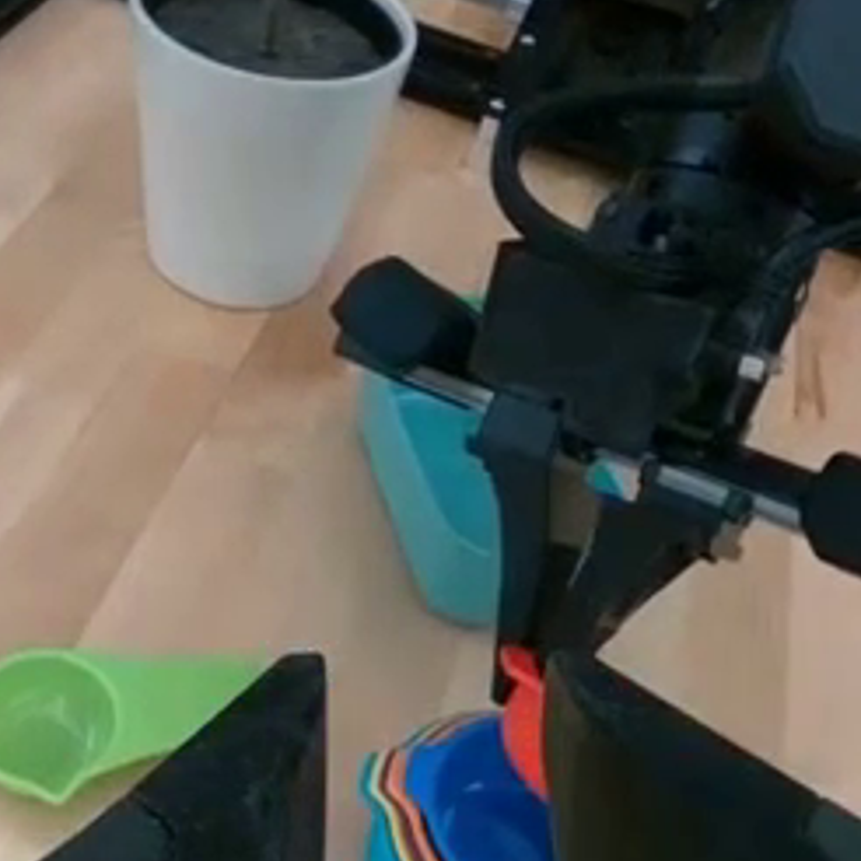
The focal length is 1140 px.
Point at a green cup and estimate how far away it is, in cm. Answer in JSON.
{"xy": [61, 715], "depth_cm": 40.7}
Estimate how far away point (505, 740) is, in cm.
35.5
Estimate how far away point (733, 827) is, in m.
0.070
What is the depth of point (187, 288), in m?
0.595
